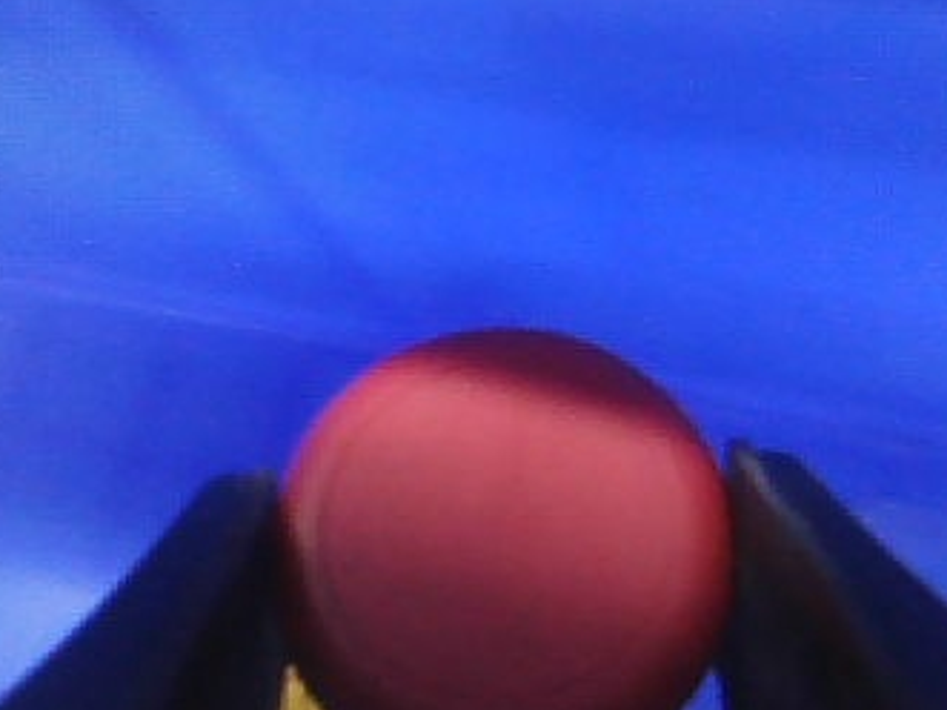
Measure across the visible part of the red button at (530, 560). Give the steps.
True size ≈ 3.3 cm
Edges: (290, 574), (727, 549)
Size in pixels = √((727 - 290)² + (574 - 549)²) = 438 px
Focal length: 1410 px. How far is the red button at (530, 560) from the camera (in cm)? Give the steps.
Distance from the camera = focal length · true size / size in pixels = 1410 · 3.3 / 438 = 10.6 cm
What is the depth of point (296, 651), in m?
0.107
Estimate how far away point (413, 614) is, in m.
0.106
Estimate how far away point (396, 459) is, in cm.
11.0
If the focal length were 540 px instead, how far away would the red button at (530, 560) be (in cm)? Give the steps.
Distance from the camera = focal length · true size / size in pixels = 540 · 3.3 / 438 = 4.1 cm
